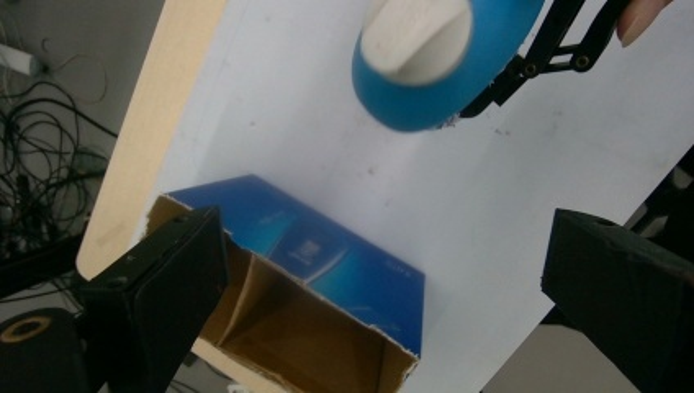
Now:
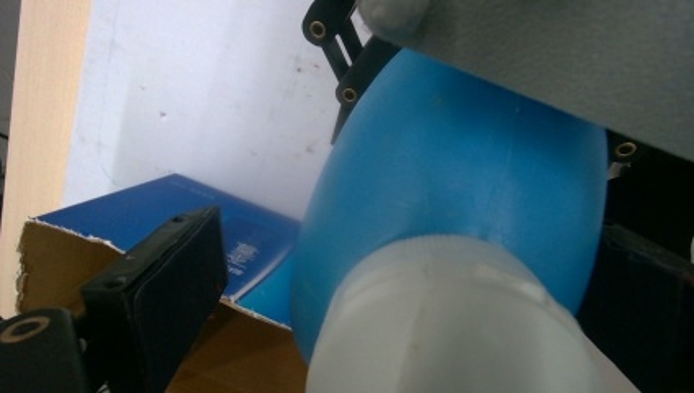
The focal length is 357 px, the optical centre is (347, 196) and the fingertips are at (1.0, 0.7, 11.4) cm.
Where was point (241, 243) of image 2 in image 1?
[308, 240]
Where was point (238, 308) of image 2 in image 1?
[308, 290]
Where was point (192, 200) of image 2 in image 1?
[267, 200]
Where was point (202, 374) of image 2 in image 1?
[260, 343]
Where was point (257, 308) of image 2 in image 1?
[324, 293]
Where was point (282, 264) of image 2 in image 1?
[341, 262]
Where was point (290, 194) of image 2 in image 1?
[351, 208]
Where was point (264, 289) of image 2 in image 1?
[327, 280]
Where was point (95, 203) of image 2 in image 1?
[197, 191]
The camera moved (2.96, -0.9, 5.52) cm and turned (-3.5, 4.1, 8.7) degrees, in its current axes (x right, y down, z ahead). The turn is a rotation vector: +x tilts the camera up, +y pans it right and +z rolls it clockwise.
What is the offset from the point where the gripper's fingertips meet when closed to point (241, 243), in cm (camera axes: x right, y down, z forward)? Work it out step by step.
In image 1: (308, 240)
Lens distortion: small
Without the rotation = (308, 240) rotated by (3.5, -4.1, -8.7) degrees = (288, 226)
Parallax in x = 288 - 241 = 47 px
Pixels from centre = 288 - 347 = -59 px
Depth = (focal length * move right - pixels from centre * move ahead) / parallax = (357 * 2.96 - (-59) * 5.52) / 47 = (1056.72 - (-325.68)) / 47 = 1382.4 / 47 = 29.4 cm
Right of the camera = (x - centre x) * depth / focal length = (241 - 347) * 29.4 / 357 = -8.7 cm
Down from the camera = (y - centre y) * depth / focal length = (243 - 196) * 29.4 / 357 = 3.9 cm
Offset = (right, down, depth) - fingertips = (-8.7, 3.9, 29.4) - (1.0, 0.7, 11.4) = (-9.7, 3.2, 18.0) cm
Between the fingers? no
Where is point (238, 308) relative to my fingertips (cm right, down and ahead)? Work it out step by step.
In image 1: (308, 290)
Lens distortion: small
Without the rotation = (308, 290) rotated by (3.5, -4.1, -8.7) degrees = (296, 275)
Parallax in x = 296 - 238 = 58 px
Pixels from centre = 296 - 347 = -51 px
Depth = (focal length * move right - pixels from centre * move ahead) / parallax = (357 * 2.96 - (-51) * 5.52) / 58 = (1056.72 - (-281.52)) / 58 = 1338.24 / 58 = 23.1 cm
Right of the camera = (x - centre x) * depth / focal length = (238 - 347) * 23.1 / 357 = -7.1 cm
Down from the camera = (y - centre y) * depth / focal length = (308 - 196) * 23.1 / 357 = 7.2 cm
Offset = (right, down, depth) - fingertips = (-7.1, 7.2, 23.1) - (1.0, 0.7, 11.4) = (-8.1, 6.5, 11.7) cm
Between the fingers? no
